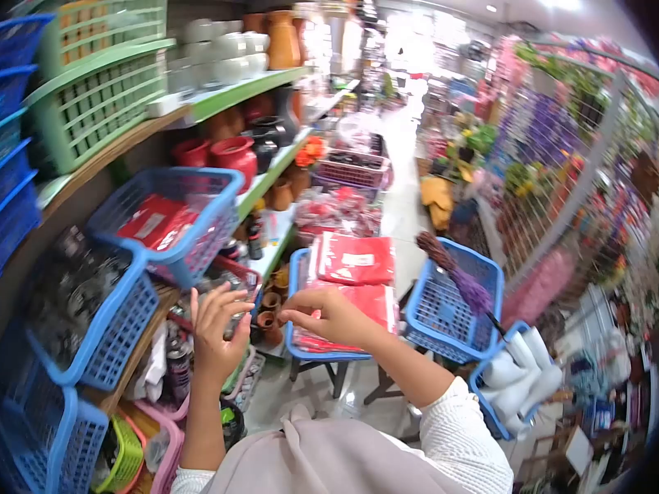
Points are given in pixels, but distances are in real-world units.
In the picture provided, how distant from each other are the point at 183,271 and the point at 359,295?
520 millimetres

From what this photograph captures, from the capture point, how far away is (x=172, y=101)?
328mm

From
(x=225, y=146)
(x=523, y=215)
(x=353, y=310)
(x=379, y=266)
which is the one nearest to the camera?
(x=353, y=310)

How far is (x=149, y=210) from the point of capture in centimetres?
63.3

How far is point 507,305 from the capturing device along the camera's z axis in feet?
2.974

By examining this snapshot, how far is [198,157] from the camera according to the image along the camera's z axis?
2.202 ft

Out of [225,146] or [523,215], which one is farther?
[523,215]

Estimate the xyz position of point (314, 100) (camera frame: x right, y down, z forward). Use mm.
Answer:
(-85, -944, 1430)

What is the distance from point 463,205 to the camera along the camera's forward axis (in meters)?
1.590

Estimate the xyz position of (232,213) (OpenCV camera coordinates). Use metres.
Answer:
(-0.242, -0.085, 0.594)

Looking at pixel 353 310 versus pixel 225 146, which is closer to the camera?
pixel 353 310

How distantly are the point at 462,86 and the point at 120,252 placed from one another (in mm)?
4616

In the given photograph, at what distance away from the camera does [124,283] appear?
31.4 cm

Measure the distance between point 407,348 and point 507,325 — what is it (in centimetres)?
82.7

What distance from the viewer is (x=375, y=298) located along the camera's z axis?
748 mm

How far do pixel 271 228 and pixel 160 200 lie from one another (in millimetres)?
628

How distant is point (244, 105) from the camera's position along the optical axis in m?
0.817

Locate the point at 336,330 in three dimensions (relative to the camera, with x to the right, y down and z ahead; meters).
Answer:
(0.010, 0.110, 0.320)

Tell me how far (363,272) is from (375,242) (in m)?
0.131

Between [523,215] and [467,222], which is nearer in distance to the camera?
[523,215]

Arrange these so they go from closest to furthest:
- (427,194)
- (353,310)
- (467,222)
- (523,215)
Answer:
(353,310)
(523,215)
(467,222)
(427,194)

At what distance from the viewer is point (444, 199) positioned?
207.5cm

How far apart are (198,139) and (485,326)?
43.98 inches
